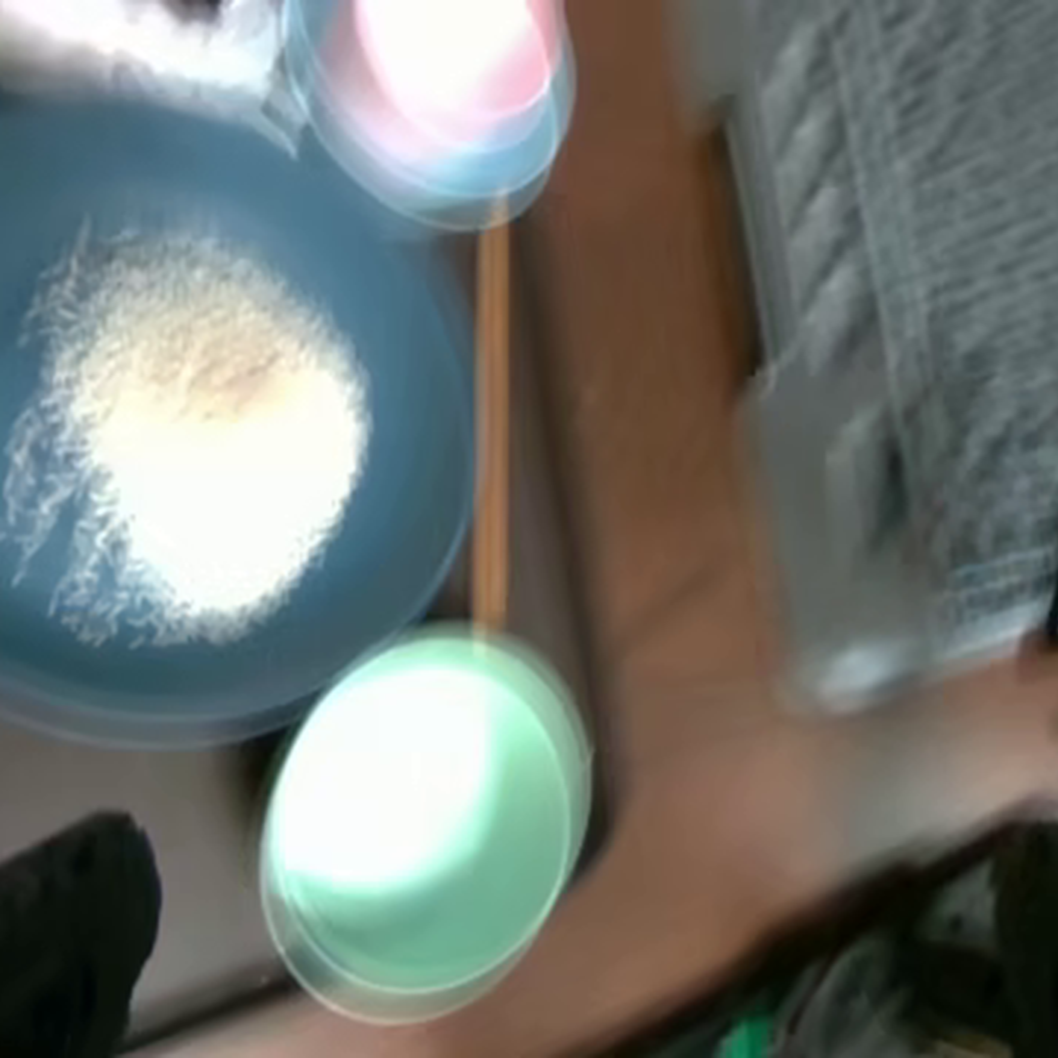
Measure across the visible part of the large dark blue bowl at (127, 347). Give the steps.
Actual size ≈ 21.5 cm
Edges: (119, 741), (133, 104)
Size in pixels = √((133 - 119)² + (741 - 104)²) = 637 px
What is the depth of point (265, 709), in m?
0.341
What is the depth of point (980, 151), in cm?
53.5
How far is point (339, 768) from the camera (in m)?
0.355
